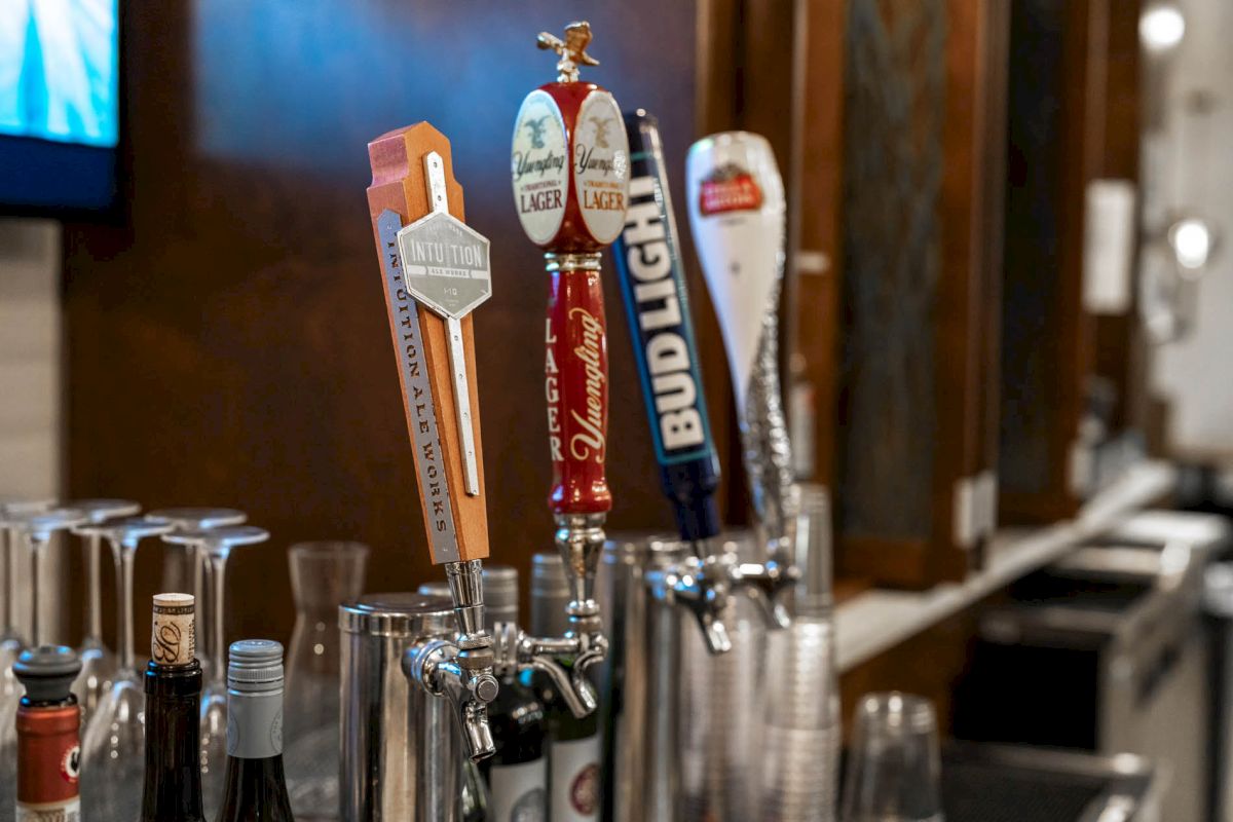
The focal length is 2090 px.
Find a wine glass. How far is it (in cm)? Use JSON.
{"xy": [91, 637], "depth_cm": 141.9}
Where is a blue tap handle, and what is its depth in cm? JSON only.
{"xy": [665, 338], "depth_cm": 151.3}
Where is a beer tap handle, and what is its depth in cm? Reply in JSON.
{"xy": [442, 389], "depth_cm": 126.5}
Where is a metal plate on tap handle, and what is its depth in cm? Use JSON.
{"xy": [445, 264], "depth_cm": 127.6}
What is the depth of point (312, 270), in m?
1.642
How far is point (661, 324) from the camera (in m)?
1.513
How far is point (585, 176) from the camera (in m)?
1.380
